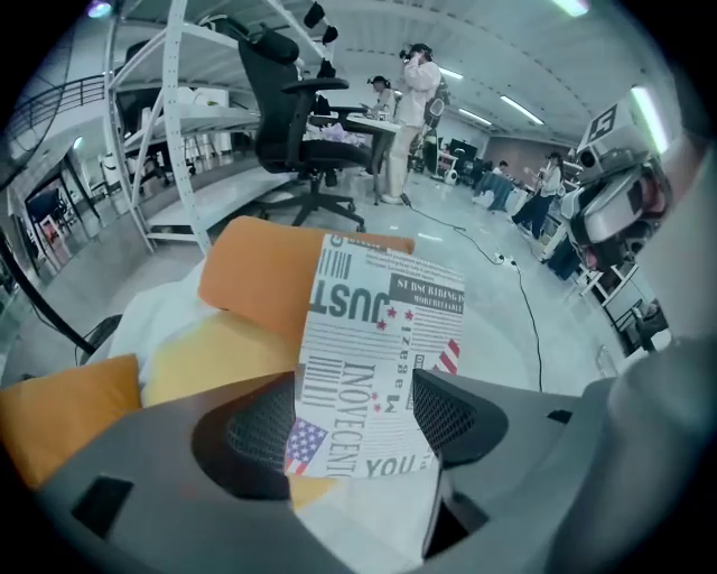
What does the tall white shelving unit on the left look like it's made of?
It looks like it's made of painted metal.

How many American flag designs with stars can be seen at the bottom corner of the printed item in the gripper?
There is one flag design in that corner.

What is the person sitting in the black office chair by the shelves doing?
Nobody is sitting in that chair.

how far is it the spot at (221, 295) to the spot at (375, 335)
25.7 cm

